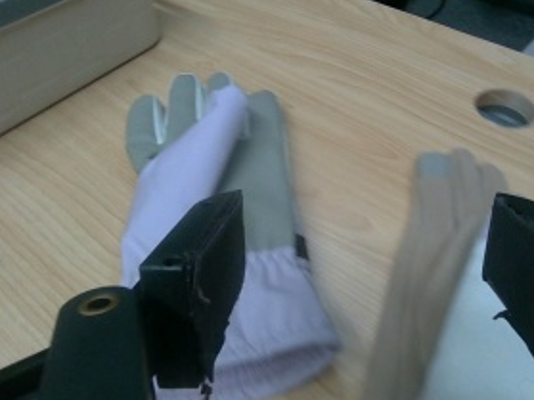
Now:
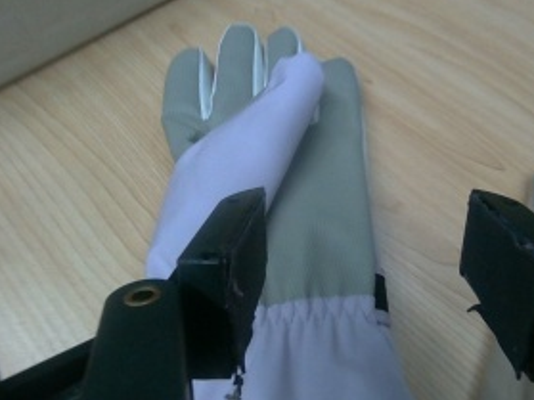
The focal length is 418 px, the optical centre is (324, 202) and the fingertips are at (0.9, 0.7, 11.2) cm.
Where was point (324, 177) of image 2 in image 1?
[253, 174]
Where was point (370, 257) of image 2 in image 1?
[291, 224]
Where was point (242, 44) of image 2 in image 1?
[185, 88]
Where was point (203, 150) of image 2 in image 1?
[159, 163]
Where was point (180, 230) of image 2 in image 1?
[147, 222]
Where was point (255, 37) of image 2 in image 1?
[196, 82]
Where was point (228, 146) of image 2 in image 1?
[178, 159]
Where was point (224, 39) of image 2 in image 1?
[172, 86]
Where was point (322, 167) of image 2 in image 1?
[252, 168]
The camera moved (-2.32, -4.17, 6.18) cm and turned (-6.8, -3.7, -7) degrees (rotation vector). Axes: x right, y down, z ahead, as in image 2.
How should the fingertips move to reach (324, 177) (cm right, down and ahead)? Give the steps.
Same point in image 1: (253, 174)
Lens distortion: small
With the camera's turn undone = (253, 174) rotated by (6.8, 3.7, 7) degrees = (287, 117)
Parallax in y = 117 - 177 = -60 px
Pixels from centre = 117 - 202 = -85 px
Depth = (focal length * move down - pixels from centre * move ahead) / parallax = (418 * (-4.17) - (-85) * 6.18) / (-60) = (-1743.06 - (-525.3)) / (-60) = -1217.76 / (-60) = 20.3 cm
Right of the camera = (x - centre x) * depth / focal length = (324 - 324) * 20.3 / 418 = 0.0 cm
Down from the camera = (y - centre y) * depth / focal length = (177 - 202) * 20.3 / 418 = -1.2 cm
From the fingertips = (right, down, depth) - fingertips = (0.0, -1.2, 20.3) - (0.9, 0.7, 11.2) = (-0.9, -1.9, 9.1) cm
Would the fingertips close on that exact spot? no
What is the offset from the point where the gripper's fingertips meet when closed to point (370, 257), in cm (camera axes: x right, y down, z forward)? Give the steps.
Same point in image 1: (291, 224)
Lens distortion: small
With the camera's turn undone = (291, 224) rotated by (6.8, 3.7, 7) degrees = (319, 172)
Parallax in y = 172 - 257 = -85 px
Pixels from centre = 172 - 202 = -30 px
Depth = (focal length * move down - pixels from centre * move ahead) / parallax = (418 * (-4.17) - (-30) * 6.18) / (-85) = (-1743.06 - (-185.4)) / (-85) = -1557.66 / (-85) = 18.3 cm
Right of the camera = (x - centre x) * depth / focal length = (370 - 324) * 18.3 / 418 = 2.0 cm
Down from the camera = (y - centre y) * depth / focal length = (257 - 202) * 18.3 / 418 = 2.4 cm
From the fingertips = (right, down, depth) - fingertips = (2.0, 2.4, 18.3) - (0.9, 0.7, 11.2) = (1.1, 1.7, 7.1) cm
Would the fingertips close on that exact spot? no
